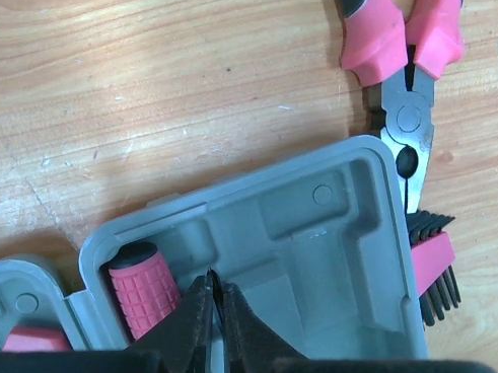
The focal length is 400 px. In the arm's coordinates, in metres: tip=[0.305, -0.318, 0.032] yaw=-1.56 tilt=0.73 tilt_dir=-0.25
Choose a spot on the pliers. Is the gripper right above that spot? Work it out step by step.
Pliers: at (411, 121)
Where the gripper would land: (207, 276)
Offset right in the picture: about 0.077 m
Offset up in the picture: about 0.065 m
Picture right, in the arm's axes = (cos(yaw), sin(yaw)) = (cos(-1.56), sin(-1.56)) = (0.011, -1.000)
Picture up, in the arm's axes = (-sin(yaw), cos(yaw)) = (1.000, 0.011)
Move = offset right * picture right + offset up * picture up = 0.077 * (0.011, -1.000) + 0.065 * (1.000, 0.011) = (0.066, -0.076) m
New position = tip + move = (0.305, -0.318) + (0.066, -0.076) = (0.371, -0.394) m
Distance to move = sqrt(0.066^2 + (-0.076)^2) = 0.101 m
Lined up (within 0.02 m)? 0.101 >= 0.02, so no
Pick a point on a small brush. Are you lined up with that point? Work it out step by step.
Small brush: at (431, 259)
Where the gripper would land: (207, 276)
Offset right in the picture: about 0.106 m
Offset up in the picture: about 0.005 m
Picture right, in the arm's axes = (cos(yaw), sin(yaw)) = (cos(-1.56), sin(-1.56)) = (0.011, -1.000)
Picture up, in the arm's axes = (-sin(yaw), cos(yaw)) = (1.000, 0.011)
Move = offset right * picture right + offset up * picture up = 0.106 * (0.011, -1.000) + 0.005 * (1.000, 0.011) = (0.006, -0.106) m
New position = tip + move = (0.305, -0.318) + (0.006, -0.106) = (0.311, -0.424) m
Distance to move = sqrt(0.006^2 + (-0.106)^2) = 0.106 m
Lined up (within 0.02 m)? 0.106 >= 0.02, so no
